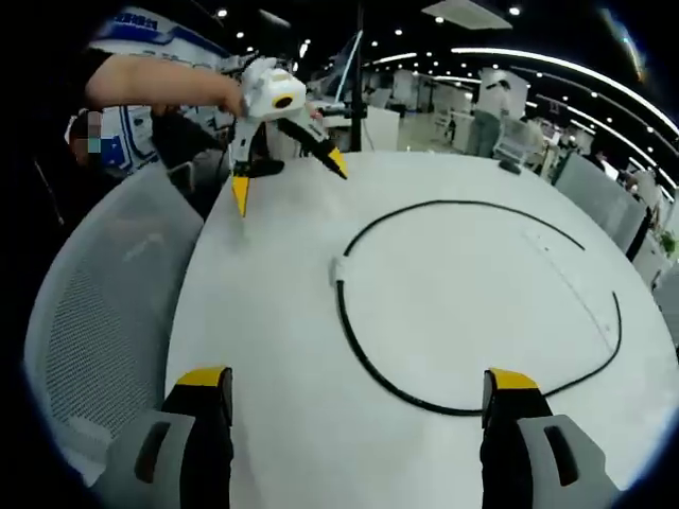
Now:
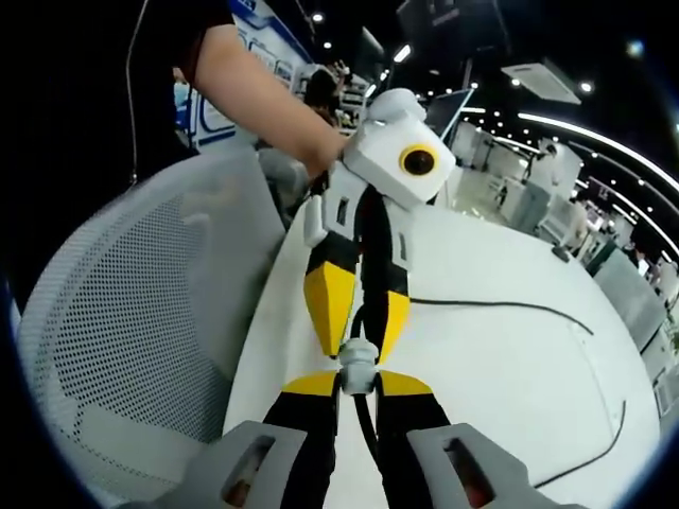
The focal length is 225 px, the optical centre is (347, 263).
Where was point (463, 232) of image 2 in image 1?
[385, 169]
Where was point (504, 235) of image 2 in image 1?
[438, 162]
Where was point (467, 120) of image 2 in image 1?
[401, 67]
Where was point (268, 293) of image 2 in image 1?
[190, 277]
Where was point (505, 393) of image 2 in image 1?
[434, 320]
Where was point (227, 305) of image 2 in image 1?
[159, 298]
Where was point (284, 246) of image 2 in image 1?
[203, 235]
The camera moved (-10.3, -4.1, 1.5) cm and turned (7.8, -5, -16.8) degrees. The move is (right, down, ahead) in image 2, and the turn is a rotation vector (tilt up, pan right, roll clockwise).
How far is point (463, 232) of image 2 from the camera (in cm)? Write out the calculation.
Same point in image 1: (385, 169)
Lens distortion: too large to triangulate
Depth by eye ≈ 52.2 cm
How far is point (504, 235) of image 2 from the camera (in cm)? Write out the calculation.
Same point in image 1: (438, 162)
Lens distortion: too large to triangulate
Depth by eye ≈ 58.7 cm
